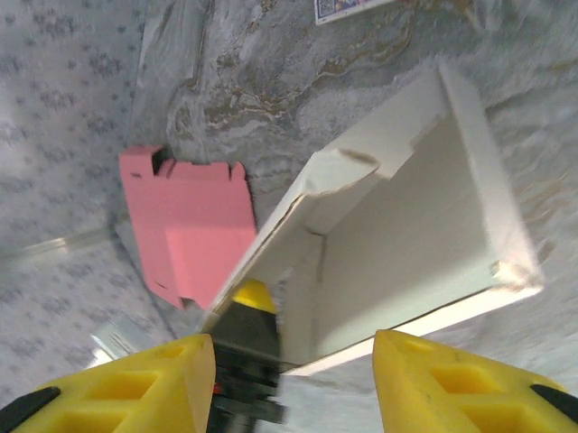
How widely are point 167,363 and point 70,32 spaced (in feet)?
1.785

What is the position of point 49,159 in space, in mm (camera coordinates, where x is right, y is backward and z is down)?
(-410, -595, -98)

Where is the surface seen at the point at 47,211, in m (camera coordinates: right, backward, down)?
(-0.475, -0.684, -0.011)

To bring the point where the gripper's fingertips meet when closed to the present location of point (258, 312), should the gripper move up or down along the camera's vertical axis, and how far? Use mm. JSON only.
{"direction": "down", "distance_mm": 35}

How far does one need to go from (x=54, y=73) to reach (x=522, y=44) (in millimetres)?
557

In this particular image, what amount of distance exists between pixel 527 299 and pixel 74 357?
74.5 centimetres

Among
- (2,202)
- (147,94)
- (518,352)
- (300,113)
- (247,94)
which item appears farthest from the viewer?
(2,202)

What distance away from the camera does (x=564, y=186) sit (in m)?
0.206

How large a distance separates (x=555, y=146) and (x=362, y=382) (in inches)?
11.28

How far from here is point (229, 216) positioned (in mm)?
444

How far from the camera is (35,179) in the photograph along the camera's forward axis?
0.611 metres

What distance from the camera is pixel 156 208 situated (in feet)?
1.773

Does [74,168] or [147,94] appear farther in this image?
[74,168]

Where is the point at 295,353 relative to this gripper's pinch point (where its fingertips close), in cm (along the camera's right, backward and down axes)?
(0.3, -15.6, 6.1)

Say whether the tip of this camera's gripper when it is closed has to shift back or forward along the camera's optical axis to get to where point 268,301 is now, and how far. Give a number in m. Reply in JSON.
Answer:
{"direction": "forward", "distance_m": 0.175}

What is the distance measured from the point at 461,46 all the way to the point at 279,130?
0.181 metres

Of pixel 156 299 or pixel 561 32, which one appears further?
pixel 156 299

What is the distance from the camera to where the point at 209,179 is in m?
0.448

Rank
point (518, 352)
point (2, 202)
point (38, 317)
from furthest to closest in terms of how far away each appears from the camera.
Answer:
point (38, 317) → point (2, 202) → point (518, 352)

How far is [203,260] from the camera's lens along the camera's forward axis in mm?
507

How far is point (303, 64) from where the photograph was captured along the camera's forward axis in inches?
12.31

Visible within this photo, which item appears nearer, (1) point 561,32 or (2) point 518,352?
(1) point 561,32

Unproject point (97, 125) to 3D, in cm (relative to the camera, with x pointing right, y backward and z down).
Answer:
(-33.0, -60.0, -15.6)

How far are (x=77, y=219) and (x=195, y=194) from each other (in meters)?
0.437

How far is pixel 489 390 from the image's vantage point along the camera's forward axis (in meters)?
0.066

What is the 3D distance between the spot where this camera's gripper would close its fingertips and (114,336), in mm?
190

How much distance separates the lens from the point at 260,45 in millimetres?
343
